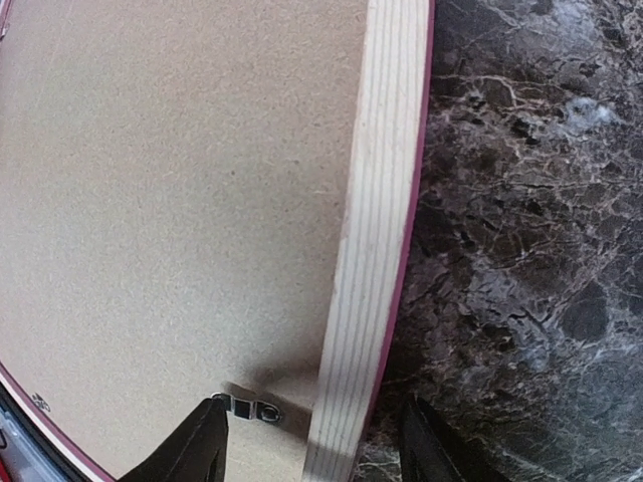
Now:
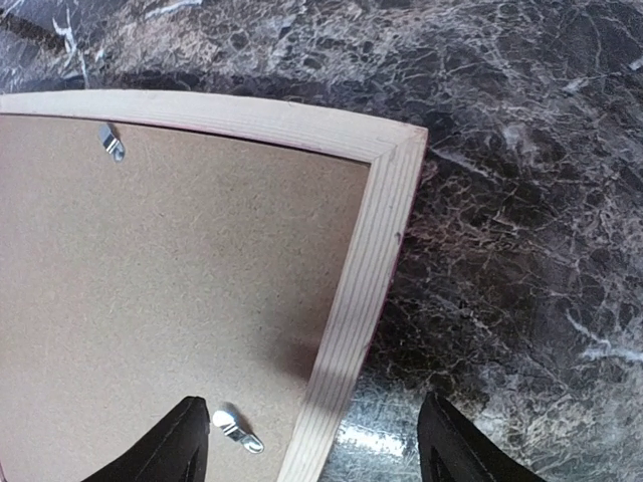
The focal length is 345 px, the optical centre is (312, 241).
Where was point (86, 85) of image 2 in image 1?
out of view
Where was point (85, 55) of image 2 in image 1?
out of view
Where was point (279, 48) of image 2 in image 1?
out of view
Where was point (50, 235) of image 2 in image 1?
out of view
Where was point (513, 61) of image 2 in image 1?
out of view
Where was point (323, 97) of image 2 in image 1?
out of view
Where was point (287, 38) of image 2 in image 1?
out of view
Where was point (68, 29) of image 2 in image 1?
out of view
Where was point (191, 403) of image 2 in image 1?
on the gripper
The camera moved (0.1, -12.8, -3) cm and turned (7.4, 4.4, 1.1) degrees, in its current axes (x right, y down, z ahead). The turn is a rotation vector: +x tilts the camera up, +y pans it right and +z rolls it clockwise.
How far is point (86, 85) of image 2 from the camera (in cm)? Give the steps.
Same point in image 1: out of view, so can't triangulate
Depth ≈ 16.8 cm
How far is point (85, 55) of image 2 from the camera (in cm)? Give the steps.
Same point in image 1: out of view, so can't triangulate
Depth ≈ 17.1 cm
